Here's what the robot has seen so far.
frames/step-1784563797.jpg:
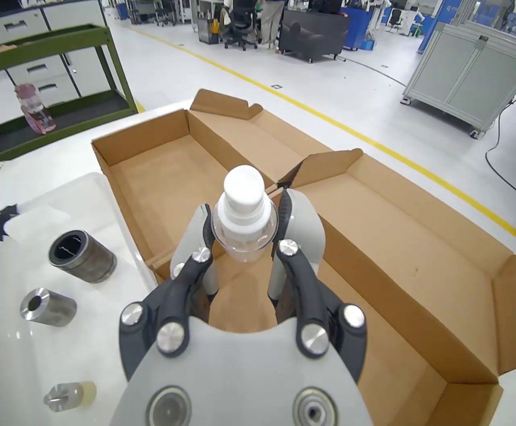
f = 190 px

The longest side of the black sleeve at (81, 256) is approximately 82 millimetres.
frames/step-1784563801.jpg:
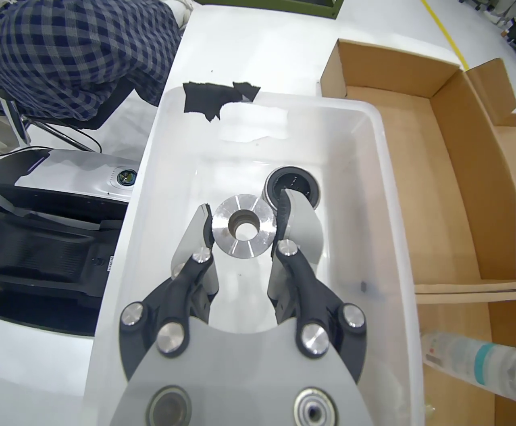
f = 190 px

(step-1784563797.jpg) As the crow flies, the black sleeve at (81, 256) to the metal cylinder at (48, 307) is 69 millimetres.
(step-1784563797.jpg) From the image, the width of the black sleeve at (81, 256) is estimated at 52 millimetres.
